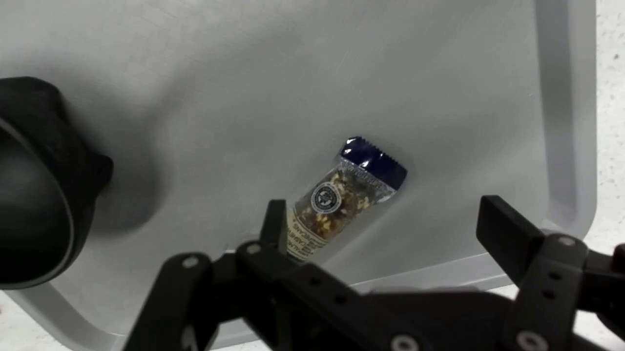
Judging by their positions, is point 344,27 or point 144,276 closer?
point 344,27

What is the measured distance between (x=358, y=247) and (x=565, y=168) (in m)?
0.14

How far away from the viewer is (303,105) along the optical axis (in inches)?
8.20

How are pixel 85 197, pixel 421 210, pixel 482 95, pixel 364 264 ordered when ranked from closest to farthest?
pixel 85 197 → pixel 482 95 → pixel 421 210 → pixel 364 264

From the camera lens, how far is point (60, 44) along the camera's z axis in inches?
7.74

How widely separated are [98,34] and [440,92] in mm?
191

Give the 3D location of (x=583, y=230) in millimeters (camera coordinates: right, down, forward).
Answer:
(172, 38, 229)

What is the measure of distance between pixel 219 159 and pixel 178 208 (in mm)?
51

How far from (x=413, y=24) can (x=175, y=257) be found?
0.16 m

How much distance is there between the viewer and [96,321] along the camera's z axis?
0.31m

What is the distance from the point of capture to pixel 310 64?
0.20 metres

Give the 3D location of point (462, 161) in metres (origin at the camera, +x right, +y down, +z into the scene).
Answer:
(0.092, -0.006, 0.222)

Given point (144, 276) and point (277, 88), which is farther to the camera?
point (144, 276)

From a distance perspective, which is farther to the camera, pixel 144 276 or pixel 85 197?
pixel 144 276

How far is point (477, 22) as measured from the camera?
0.18 metres

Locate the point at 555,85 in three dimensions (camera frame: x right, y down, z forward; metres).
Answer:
(0.131, -0.047, 0.195)

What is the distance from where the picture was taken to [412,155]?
0.22m

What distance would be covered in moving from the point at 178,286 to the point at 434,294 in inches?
2.65

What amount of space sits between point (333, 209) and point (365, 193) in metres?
0.02

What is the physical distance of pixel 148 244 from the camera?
0.862 feet

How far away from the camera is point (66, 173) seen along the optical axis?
0.17 meters

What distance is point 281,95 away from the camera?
20.6 cm

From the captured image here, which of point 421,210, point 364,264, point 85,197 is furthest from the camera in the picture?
point 364,264
